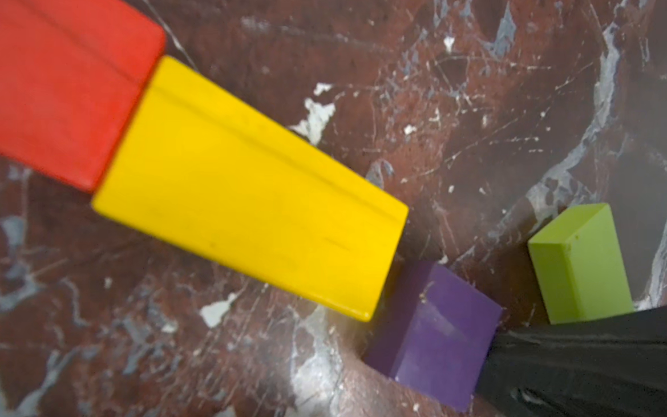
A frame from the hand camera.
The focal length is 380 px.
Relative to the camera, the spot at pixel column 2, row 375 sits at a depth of 0.071 metres.
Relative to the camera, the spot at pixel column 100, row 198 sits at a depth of 0.068 metres.
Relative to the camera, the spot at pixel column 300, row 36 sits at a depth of 0.101 metres.
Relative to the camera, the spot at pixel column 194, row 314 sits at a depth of 0.086 metres.
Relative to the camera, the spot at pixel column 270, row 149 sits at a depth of 0.081 metres.
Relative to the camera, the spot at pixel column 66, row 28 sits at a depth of 0.068 metres.
